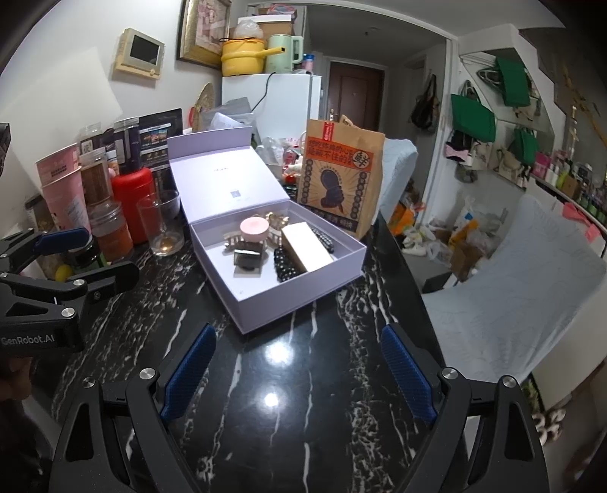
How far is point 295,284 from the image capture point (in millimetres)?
297

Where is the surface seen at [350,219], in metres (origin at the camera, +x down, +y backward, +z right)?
(-0.080, -0.459, 0.104)

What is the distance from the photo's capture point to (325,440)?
18.1cm

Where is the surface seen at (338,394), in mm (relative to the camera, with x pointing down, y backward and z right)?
(150, -225, 44)

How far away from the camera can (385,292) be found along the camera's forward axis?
0.363 meters

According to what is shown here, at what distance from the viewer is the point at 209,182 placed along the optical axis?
45.7 centimetres

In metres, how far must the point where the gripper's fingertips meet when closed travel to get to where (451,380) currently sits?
0.086

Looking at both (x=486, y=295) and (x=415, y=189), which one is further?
(x=415, y=189)

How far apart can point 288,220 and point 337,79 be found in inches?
151.35

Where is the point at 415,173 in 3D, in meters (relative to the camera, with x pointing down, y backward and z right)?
(-0.917, -2.161, 1.255)

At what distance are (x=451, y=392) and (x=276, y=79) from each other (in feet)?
4.166

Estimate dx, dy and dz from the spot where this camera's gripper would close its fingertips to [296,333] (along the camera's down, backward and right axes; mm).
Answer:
(61, -164, -5)

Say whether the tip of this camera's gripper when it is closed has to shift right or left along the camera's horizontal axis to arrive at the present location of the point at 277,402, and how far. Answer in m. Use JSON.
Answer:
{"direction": "left", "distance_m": 0.023}

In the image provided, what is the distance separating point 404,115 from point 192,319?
10.694 feet

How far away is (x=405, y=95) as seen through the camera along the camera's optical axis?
2289mm

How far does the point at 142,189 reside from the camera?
38.2 centimetres

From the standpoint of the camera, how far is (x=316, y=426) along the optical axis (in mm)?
193

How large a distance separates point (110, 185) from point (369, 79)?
4127 millimetres

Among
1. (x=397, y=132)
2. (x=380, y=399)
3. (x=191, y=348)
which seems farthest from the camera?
(x=397, y=132)

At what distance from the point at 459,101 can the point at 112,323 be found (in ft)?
7.290

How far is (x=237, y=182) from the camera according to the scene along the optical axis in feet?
1.574

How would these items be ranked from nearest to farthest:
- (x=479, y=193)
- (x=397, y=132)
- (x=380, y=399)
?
(x=380, y=399), (x=479, y=193), (x=397, y=132)

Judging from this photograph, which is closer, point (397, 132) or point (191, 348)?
point (191, 348)

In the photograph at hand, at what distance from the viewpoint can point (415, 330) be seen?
0.988 feet

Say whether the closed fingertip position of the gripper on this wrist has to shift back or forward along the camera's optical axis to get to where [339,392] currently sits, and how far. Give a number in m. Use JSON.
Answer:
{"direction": "forward", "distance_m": 0.098}

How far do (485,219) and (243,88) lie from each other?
212.2cm
